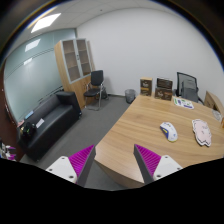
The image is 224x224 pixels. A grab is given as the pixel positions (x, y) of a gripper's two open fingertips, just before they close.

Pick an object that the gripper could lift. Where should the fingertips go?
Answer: [[165, 139], [177, 132]]

